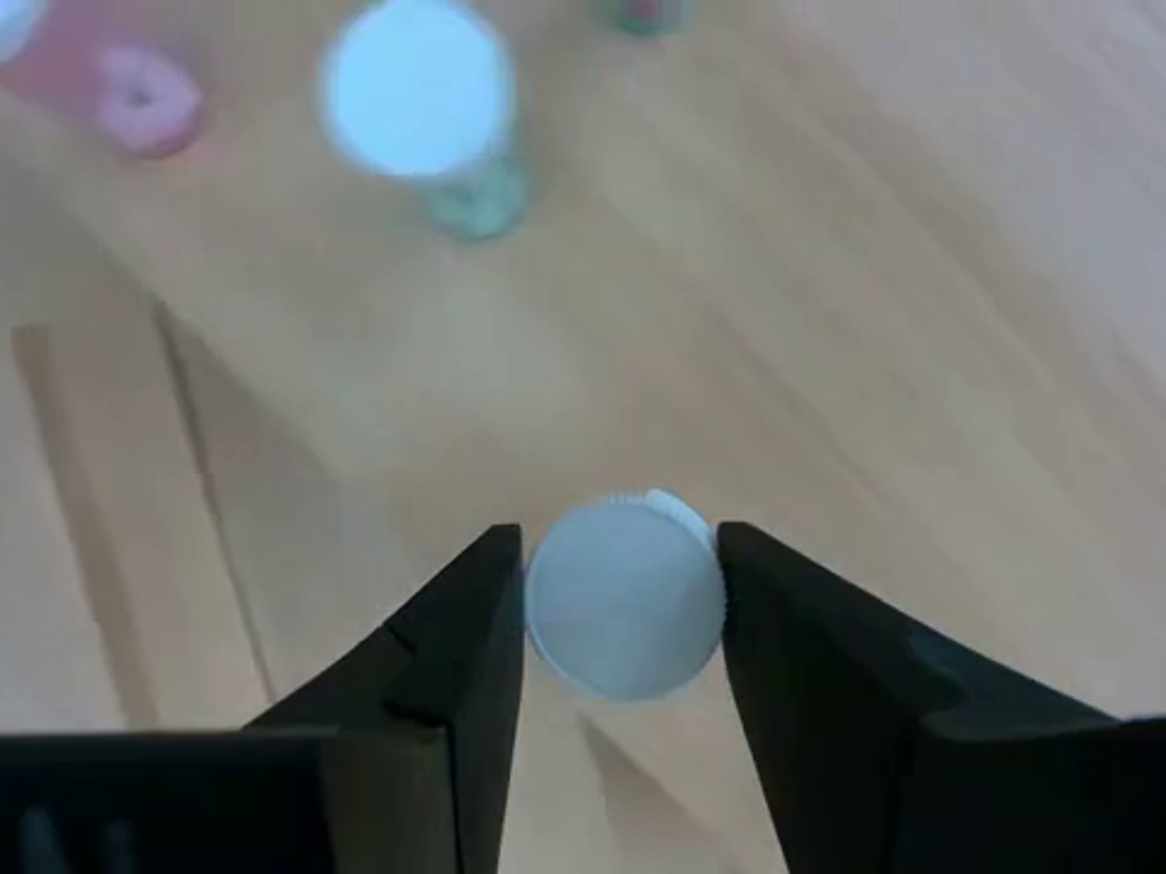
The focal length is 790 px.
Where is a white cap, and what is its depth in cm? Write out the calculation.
Pixel: (414, 74)
Opposite edges: (321, 89), (511, 89)
Size in pixels = 511 − 321 = 190 px
Physical size ≈ 2.8 cm
Distance from the camera = focal length × physical size ÷ size in pixels = 790 × 2.8 ÷ 190 = 11.6 cm
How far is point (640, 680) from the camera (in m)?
0.098
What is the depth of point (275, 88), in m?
0.176
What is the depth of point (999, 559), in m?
0.173
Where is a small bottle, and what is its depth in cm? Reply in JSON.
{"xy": [149, 120], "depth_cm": 16.7}
